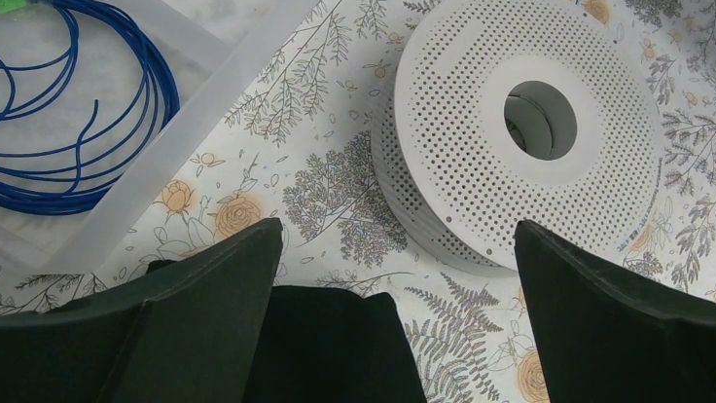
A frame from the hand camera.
In this picture, the black cloth at pixel column 331, row 345 is positioned, with respect to the spool at pixel column 447, row 129, to the left.
Vertical direction of the spool at pixel column 447, row 129 from the black cloth at pixel column 331, row 345 in the frame: up
